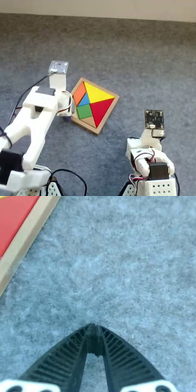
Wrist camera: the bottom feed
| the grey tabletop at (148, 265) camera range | 13.9 cm |
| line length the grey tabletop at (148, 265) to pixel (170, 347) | 6.2 cm |
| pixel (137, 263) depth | 14.0 cm |
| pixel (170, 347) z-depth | 12.8 cm |
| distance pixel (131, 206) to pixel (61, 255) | 6.8 cm |
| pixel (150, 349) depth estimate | 12.9 cm |
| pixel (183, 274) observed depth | 13.5 cm |
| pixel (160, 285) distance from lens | 13.5 cm |
